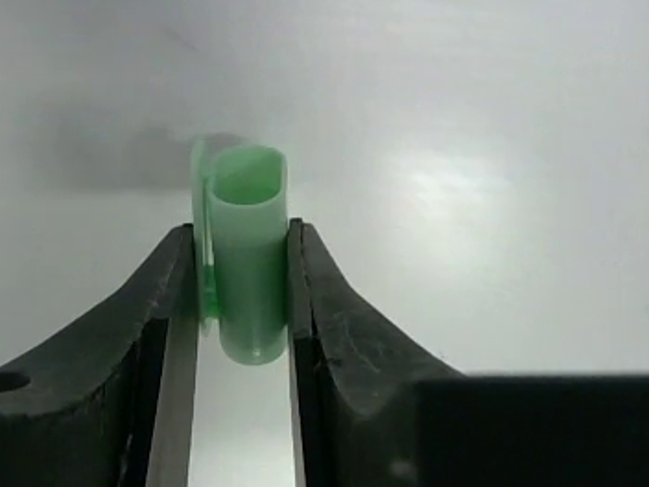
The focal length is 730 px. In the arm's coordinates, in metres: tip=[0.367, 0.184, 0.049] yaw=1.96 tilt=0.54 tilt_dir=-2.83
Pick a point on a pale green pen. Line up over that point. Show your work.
Pale green pen: pixel (240, 181)
Where the gripper would land: (245, 239)
Gap right in the picture ≈ -0.001 m
Gap up in the picture ≈ 0.014 m
Picture right, in the arm's axes = (cos(yaw), sin(yaw)) = (cos(1.96), sin(1.96)) = (-0.379, 0.925)
Picture up, in the arm's axes = (-sin(yaw), cos(yaw)) = (-0.925, -0.379)
Move = gap right × picture right + gap up × picture up = -0.001 × (-0.379, 0.925) + 0.014 × (-0.925, -0.379) = (-0.013, -0.006) m
New position = tip + move = (0.367, 0.184) + (-0.013, -0.006) = (0.354, 0.178) m
Length of the move = √((-0.013)² + (-0.006)²) = 0.014 m
Lined up before moving (within 0.02 m)? 0.014 < 0.02, so yes
